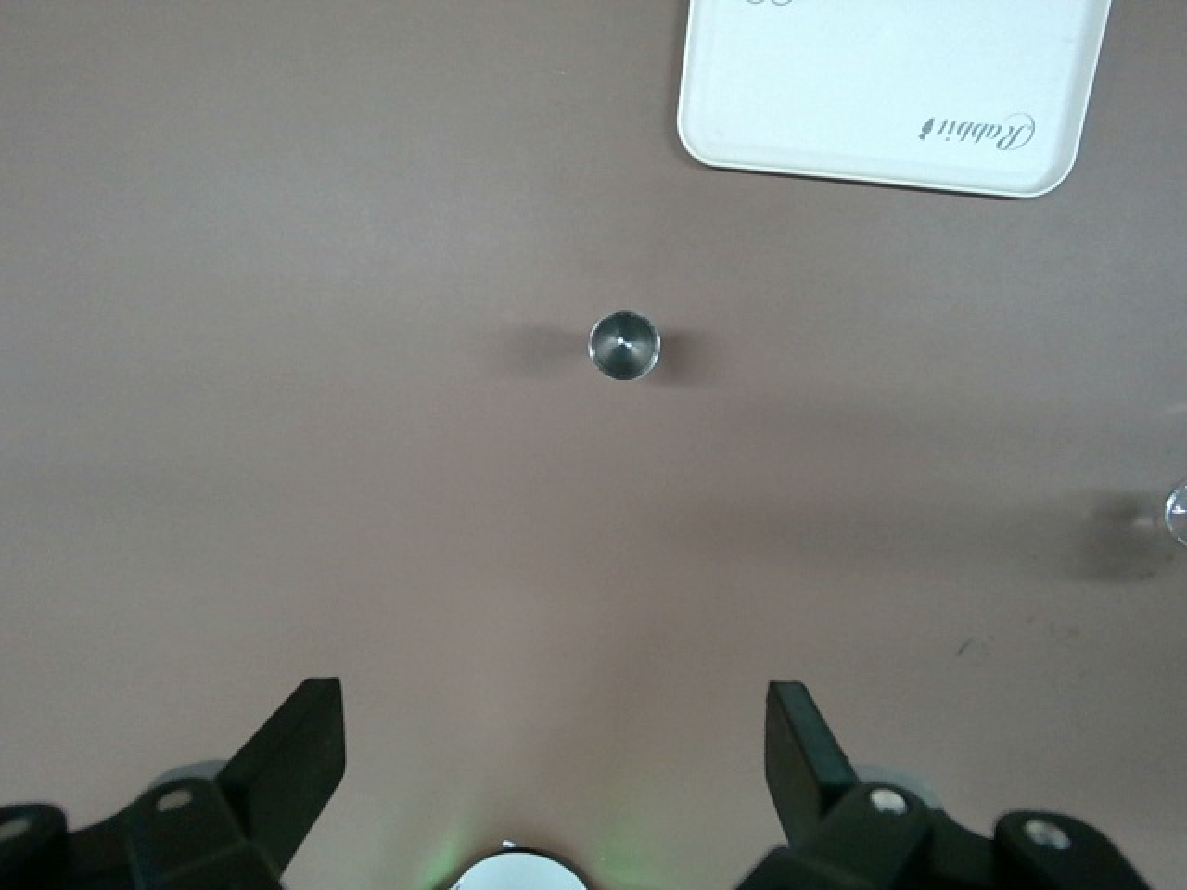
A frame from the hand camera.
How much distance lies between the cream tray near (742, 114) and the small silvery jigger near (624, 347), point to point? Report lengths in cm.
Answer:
About 20.3 cm
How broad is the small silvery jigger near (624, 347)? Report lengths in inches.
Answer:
About 2.3 in
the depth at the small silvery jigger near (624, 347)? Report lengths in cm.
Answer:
About 57.5 cm
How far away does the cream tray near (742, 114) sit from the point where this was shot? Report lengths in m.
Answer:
About 0.556 m
